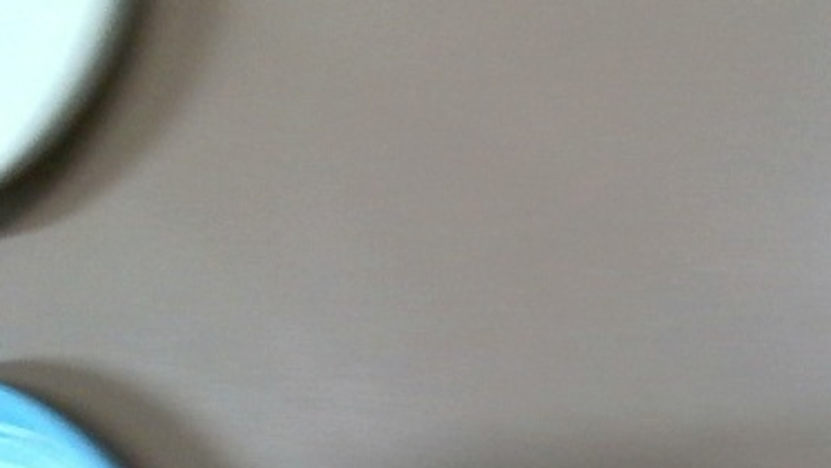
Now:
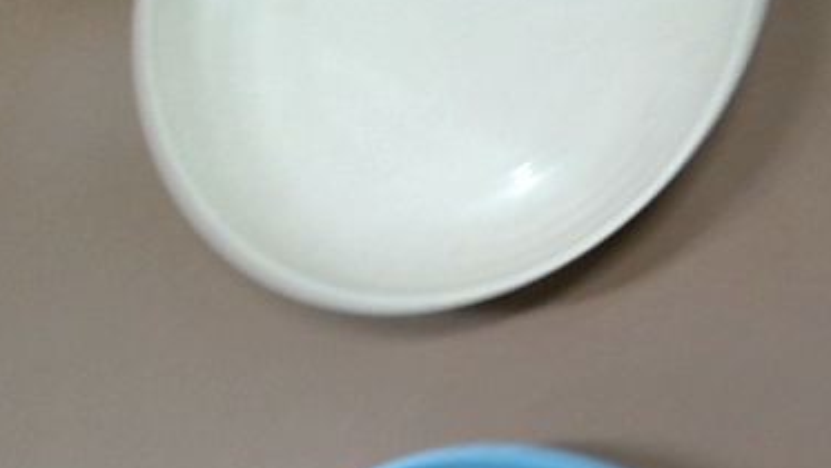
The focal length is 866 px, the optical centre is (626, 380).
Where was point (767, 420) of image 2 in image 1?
[45, 358]
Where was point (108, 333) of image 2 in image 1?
out of view
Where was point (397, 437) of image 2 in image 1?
out of view
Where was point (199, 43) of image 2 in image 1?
out of view
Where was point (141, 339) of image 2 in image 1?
out of view
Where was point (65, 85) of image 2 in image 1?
out of view
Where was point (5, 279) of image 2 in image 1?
out of view
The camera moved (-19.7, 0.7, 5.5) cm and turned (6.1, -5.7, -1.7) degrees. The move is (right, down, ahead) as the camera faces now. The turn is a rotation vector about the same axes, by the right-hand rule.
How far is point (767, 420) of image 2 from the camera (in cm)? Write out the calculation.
Same point in image 1: (45, 358)
Lens distortion: small
With the camera's turn undone = (45, 358) rotated by (-6.1, 5.7, 1.7) degrees = (161, 434)
Disparity in x = 161 - 767 = -606 px
Pixels from centre = 161 - 626 = -465 px
Depth = (focal length * move right - pixels from centre * move ahead) / disparity = (866 * (-19.7) - (-465) * 5.5) / (-606) = (-17060.2 - (-2557.5)) / (-606) = -14502.7 / (-606) = 23.9 cm
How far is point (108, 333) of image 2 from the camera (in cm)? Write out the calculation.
Same point in image 1: out of view, so can't triangulate
Depth ≈ 29.9 cm
